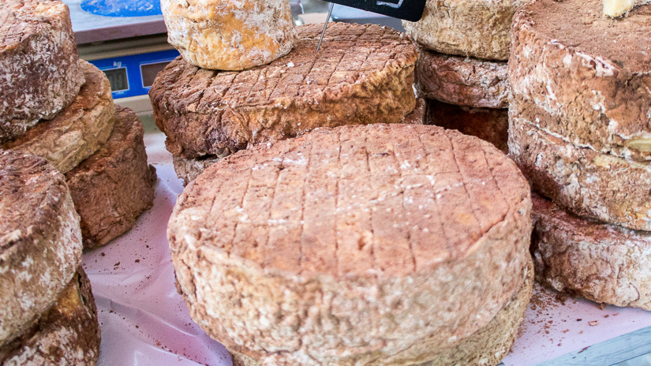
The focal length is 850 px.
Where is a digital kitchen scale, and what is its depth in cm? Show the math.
Location: (143, 31)
Endpoints: (75, 33), (399, 21)
Size in the image = √((399 - 75)² + (33 - 21)²) = 324 px
Real size ≈ 32.0 cm
Distance = focal length · real size / size in the image = 850 · 32.0 / 324 = 84.0 cm
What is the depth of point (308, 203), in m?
0.50
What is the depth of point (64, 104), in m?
0.62
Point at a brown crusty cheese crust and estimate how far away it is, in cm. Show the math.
Location: (350, 245)
Endpoints: (177, 269), (530, 225)
Size in the image = √((530 - 177)² + (269 - 225)²) = 356 px
Real size ≈ 19.7 cm
Distance = focal length · real size / size in the image = 850 · 19.7 / 356 = 47.0 cm
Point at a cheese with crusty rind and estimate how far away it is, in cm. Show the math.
Location: (229, 24)
Endpoints: (163, 17), (293, 28)
Size in the image = √((293 - 163)² + (28 - 17)²) = 130 px
Real size ≈ 9.7 cm
Distance = focal length · real size / size in the image = 850 · 9.7 / 130 = 63.4 cm
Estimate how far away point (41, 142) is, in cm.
59.3
